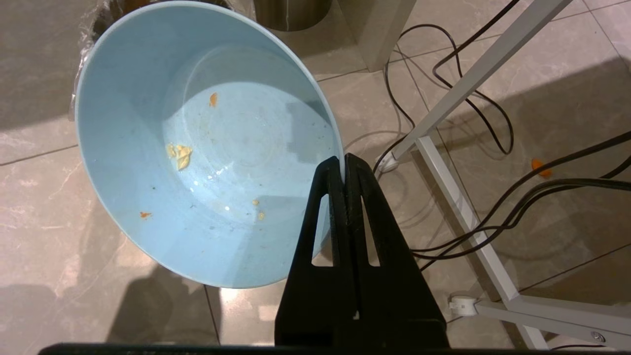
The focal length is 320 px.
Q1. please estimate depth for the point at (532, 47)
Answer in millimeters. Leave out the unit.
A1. 880

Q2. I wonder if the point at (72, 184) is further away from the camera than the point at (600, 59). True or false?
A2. False.

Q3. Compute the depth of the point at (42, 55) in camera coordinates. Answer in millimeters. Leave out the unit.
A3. 741

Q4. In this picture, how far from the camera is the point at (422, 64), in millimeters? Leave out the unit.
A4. 822

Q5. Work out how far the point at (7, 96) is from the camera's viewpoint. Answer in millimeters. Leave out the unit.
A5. 703

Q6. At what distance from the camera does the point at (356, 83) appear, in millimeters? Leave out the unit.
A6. 790

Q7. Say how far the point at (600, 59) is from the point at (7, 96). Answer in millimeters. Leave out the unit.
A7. 1523

